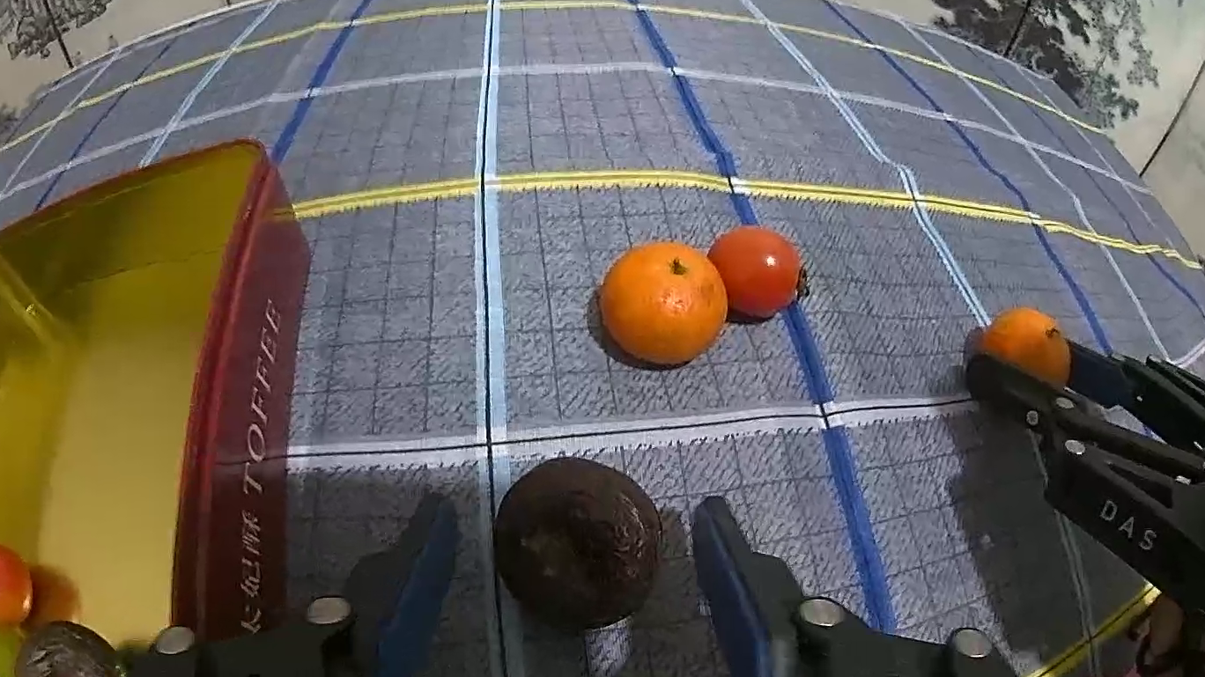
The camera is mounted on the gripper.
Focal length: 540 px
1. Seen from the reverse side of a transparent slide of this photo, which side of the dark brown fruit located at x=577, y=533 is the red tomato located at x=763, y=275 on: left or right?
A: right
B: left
B: left
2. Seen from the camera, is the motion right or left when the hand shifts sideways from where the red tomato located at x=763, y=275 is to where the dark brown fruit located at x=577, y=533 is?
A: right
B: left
B: left
